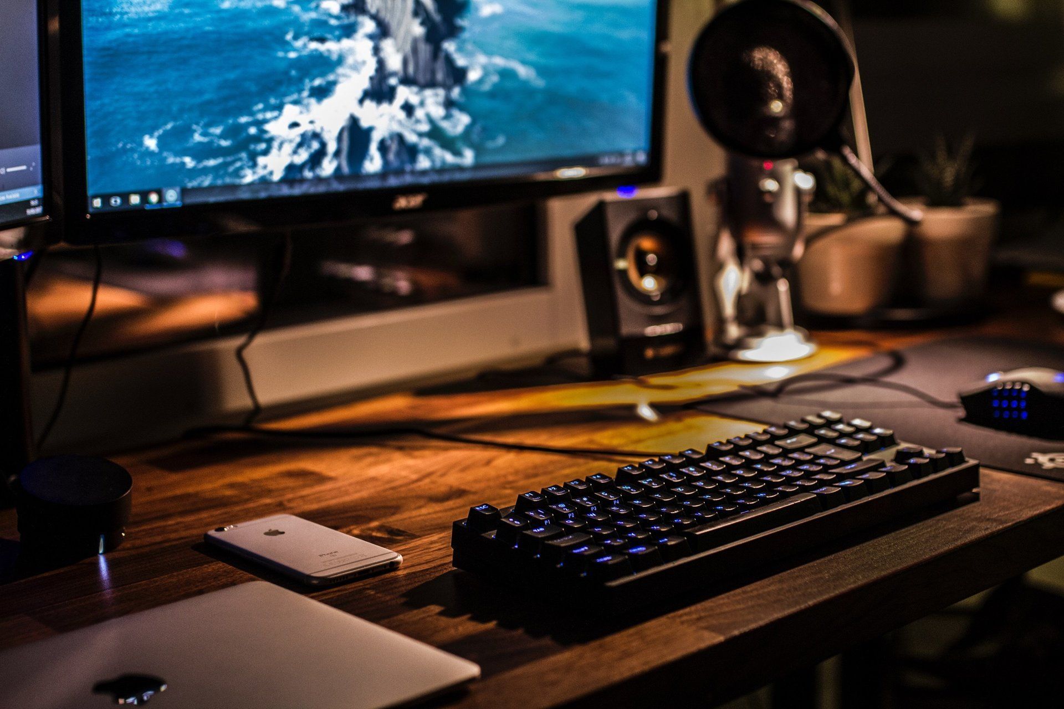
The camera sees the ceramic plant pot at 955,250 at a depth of 154 centimetres.
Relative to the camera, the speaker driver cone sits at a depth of 143 centimetres.
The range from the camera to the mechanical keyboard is 94 centimetres.
